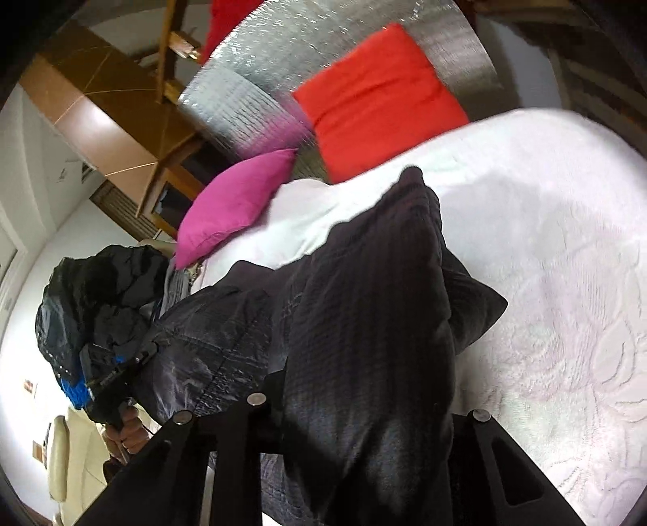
Depth-wise, of the spot at [297, 466] and the spot at [373, 94], the nearer is the spot at [297, 466].
The distance between the camera and the spot at [116, 327] comes out to 0.557 meters.
Between the spot at [261, 259] and the spot at [167, 249], the one that lies farther from the camera is the spot at [167, 249].
